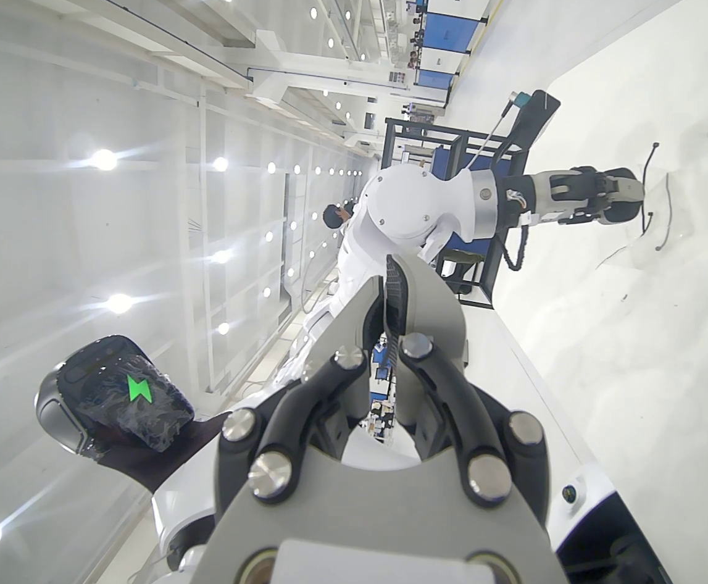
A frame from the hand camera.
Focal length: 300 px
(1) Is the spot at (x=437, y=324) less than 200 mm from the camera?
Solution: yes
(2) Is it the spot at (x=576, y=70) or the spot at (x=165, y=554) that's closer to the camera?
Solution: the spot at (x=165, y=554)
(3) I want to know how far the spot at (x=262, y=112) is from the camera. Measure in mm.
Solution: 4935 mm
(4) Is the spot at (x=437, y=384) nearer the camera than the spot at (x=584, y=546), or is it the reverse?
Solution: the spot at (x=437, y=384)
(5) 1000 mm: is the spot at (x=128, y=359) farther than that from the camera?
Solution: no
